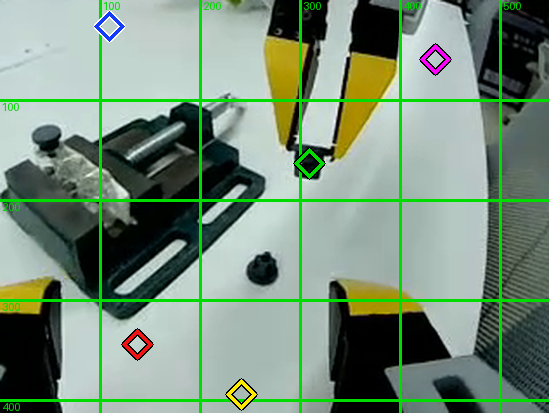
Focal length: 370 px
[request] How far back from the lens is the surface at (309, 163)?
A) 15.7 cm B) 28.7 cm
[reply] A
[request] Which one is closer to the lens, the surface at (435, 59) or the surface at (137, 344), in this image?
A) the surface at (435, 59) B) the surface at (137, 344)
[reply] B
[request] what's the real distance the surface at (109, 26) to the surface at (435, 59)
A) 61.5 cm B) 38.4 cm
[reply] A
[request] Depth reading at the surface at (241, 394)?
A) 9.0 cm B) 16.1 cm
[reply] B
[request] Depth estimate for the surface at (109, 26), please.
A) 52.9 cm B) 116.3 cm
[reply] A
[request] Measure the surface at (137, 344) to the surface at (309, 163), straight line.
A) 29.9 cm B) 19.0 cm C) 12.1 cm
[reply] C
